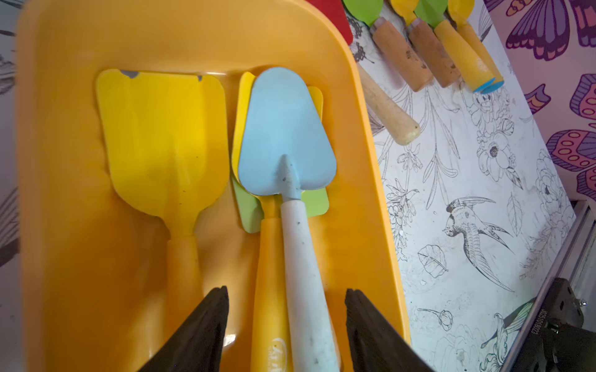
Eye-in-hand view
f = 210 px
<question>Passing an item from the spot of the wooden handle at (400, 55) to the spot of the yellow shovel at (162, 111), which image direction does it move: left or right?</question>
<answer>left</answer>
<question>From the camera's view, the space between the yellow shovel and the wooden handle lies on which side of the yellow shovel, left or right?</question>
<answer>right</answer>
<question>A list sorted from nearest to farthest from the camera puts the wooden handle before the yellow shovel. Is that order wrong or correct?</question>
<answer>wrong</answer>
